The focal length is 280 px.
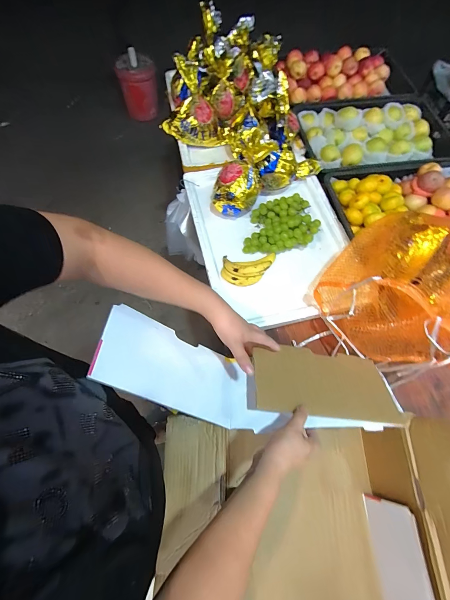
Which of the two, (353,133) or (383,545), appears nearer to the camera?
(383,545)

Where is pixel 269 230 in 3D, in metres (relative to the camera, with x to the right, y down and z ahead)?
(0.131, -0.204, 0.814)

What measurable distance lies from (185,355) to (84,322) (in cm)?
139.3

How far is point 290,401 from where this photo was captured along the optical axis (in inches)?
20.12

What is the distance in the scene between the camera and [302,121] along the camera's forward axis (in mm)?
1094

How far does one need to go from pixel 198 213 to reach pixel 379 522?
3.029 feet

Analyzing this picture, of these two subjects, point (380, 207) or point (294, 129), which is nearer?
point (380, 207)

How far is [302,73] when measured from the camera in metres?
1.207

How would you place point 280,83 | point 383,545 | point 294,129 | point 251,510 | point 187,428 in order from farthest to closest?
point 294,129
point 280,83
point 383,545
point 187,428
point 251,510

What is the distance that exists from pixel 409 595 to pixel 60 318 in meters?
1.780

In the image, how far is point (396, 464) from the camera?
0.603 m

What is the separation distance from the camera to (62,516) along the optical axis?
0.688 ft

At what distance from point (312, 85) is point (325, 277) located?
1087 mm

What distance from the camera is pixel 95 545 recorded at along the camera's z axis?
21.7 centimetres

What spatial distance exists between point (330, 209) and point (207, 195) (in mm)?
419

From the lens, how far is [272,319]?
736 millimetres

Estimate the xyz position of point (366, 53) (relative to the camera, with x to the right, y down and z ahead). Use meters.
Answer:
(0.647, -1.130, 1.271)

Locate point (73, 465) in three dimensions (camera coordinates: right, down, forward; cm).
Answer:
(-13.2, 14.5, 24.2)

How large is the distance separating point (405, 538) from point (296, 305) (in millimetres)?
542

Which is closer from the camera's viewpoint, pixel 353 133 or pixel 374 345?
pixel 374 345

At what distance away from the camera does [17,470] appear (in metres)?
0.206

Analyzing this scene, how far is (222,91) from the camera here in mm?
1037

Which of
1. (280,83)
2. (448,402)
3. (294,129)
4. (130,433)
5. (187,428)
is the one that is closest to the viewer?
(130,433)
